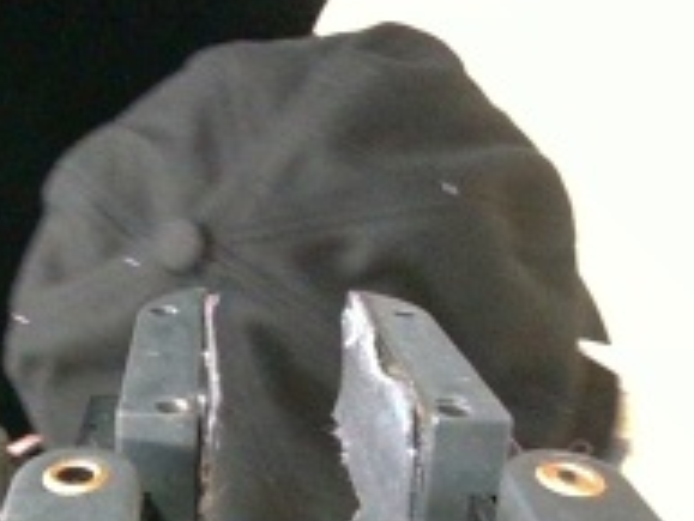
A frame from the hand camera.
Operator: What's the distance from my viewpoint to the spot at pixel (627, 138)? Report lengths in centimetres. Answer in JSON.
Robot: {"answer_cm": 46.1}
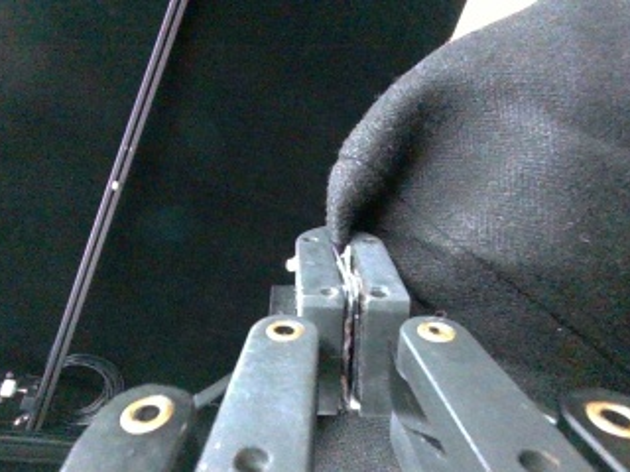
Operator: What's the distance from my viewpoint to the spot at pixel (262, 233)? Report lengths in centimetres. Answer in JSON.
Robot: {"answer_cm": 136.4}
